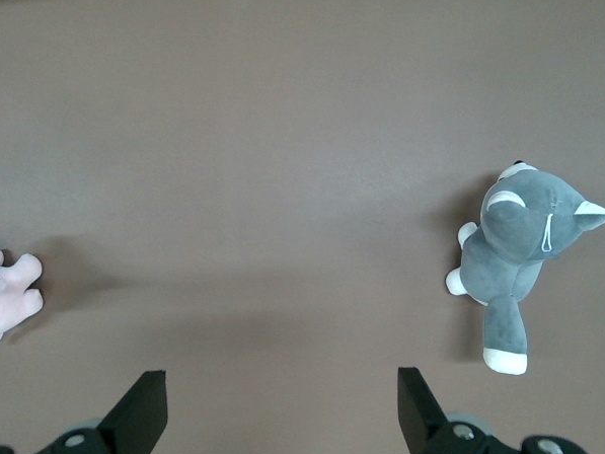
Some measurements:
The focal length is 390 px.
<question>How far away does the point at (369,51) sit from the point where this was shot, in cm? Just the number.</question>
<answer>59.4</answer>
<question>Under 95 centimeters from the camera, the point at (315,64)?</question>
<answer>Yes</answer>
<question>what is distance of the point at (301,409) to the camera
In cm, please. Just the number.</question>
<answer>60.7</answer>
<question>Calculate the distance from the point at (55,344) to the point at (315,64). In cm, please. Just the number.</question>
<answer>59.5</answer>
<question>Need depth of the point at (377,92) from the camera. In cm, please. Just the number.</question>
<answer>59.5</answer>
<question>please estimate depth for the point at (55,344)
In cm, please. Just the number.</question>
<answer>61.6</answer>
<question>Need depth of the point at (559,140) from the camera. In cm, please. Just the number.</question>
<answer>58.8</answer>
